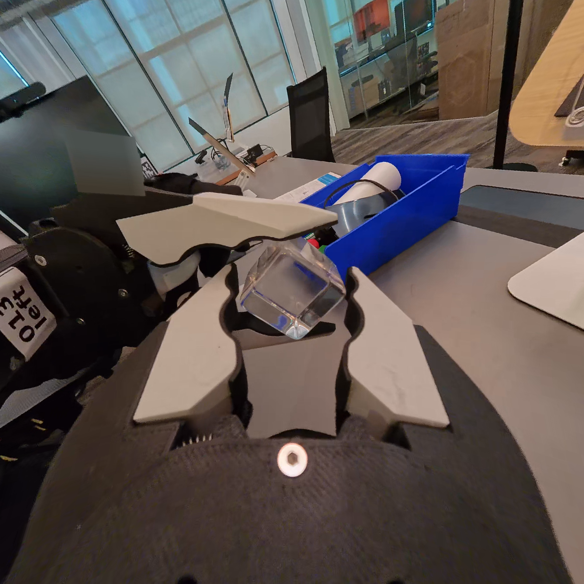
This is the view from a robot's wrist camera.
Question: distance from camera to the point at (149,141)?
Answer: 4099 mm.

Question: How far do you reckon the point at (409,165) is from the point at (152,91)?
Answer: 5051 mm.

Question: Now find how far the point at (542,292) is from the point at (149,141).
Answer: 5295 mm.

